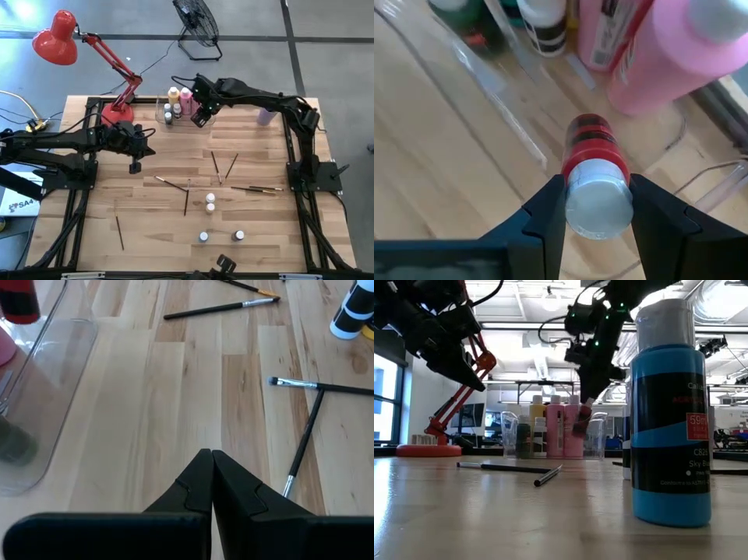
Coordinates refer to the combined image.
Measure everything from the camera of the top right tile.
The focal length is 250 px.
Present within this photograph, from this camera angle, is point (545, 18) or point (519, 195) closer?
point (545, 18)

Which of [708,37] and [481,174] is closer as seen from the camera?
[708,37]

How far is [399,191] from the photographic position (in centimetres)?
24.5

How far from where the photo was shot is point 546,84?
0.806ft

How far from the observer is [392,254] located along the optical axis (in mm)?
34

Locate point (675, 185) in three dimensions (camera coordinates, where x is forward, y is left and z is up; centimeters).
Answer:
(23.8, -11.2, -4.5)

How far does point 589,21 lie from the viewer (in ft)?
0.55

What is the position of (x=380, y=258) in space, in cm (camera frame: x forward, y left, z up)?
(3.4, 2.4, -1.6)

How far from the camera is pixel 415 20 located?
25.1 cm

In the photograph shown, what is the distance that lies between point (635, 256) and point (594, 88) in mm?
169

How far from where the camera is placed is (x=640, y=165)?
240 mm

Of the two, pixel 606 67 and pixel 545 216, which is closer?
pixel 545 216

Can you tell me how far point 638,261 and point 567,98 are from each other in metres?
0.17

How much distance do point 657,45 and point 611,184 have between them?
2.76 inches

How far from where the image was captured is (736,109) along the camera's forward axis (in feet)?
0.72

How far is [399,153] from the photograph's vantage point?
24.7 cm

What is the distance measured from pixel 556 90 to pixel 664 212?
0.19m
